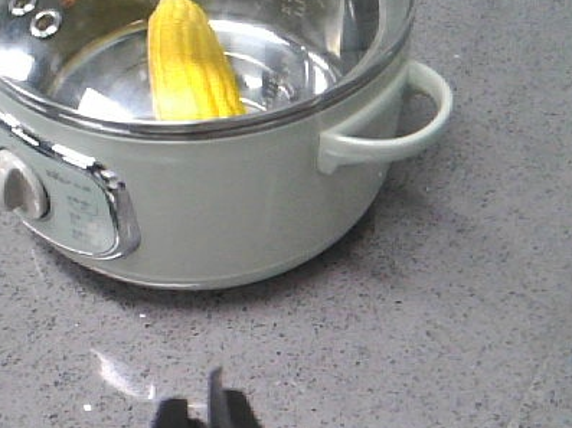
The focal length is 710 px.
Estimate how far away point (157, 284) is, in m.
0.389
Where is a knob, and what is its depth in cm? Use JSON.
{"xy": [18, 186], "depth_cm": 36.1}
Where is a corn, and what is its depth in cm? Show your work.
Pixel: (193, 85)
Opposite edges: (149, 60), (222, 51)
Size in pixels = sqrt((222 - 149)^2 + (60 - 51)^2) = 74 px
Real size: about 4.4 cm
Depth = focal length * real size / size in pixels = 710 * 4.4 / 74 = 42.2 cm
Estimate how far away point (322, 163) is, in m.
0.336
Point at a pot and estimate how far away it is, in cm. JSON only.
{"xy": [211, 203], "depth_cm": 33.7}
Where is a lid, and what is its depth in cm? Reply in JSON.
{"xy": [306, 6], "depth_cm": 45.1}
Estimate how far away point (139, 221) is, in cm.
34.8
